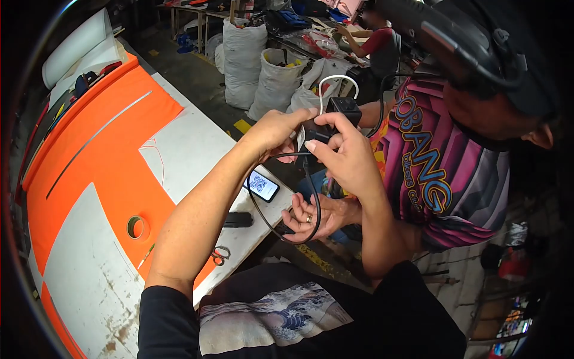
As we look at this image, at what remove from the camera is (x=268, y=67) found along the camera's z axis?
113.8 cm

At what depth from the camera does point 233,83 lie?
146.8cm

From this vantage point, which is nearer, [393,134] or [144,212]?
[393,134]

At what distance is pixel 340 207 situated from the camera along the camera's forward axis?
0.312m

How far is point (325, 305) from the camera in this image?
0.211m

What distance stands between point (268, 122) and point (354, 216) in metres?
0.230

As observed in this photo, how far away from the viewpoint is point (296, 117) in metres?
0.271

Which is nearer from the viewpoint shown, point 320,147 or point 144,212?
point 320,147

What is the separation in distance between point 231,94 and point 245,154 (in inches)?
64.29

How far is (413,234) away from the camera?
37.1cm

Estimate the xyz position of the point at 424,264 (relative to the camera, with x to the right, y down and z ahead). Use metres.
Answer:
(1.248, 0.757, 1.240)

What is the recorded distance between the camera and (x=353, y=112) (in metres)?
0.294

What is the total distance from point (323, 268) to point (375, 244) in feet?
4.048

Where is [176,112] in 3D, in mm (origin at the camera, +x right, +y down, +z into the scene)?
(-530, -329, 696)

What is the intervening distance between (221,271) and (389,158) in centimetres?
56.9

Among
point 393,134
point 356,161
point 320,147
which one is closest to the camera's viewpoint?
point 356,161

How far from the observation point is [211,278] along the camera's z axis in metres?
0.486

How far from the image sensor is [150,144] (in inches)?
24.07

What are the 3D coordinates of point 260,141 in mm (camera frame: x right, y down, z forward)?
(-41, -57, 248)

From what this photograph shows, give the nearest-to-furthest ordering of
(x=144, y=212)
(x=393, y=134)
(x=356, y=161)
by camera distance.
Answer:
1. (x=356, y=161)
2. (x=393, y=134)
3. (x=144, y=212)

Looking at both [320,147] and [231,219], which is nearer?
[320,147]

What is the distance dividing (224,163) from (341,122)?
0.171 m

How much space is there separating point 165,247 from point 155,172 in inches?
21.39
